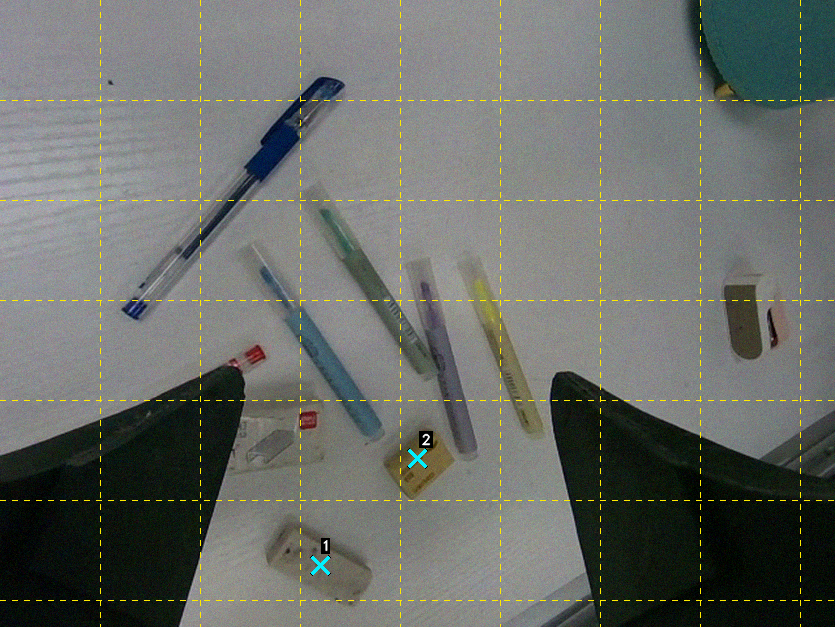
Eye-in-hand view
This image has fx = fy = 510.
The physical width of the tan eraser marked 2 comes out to 1.3 in.
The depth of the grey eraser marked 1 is 10.1 in.
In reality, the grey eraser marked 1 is 0.8 in wide.
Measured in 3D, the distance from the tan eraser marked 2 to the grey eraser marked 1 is 2.8 in.
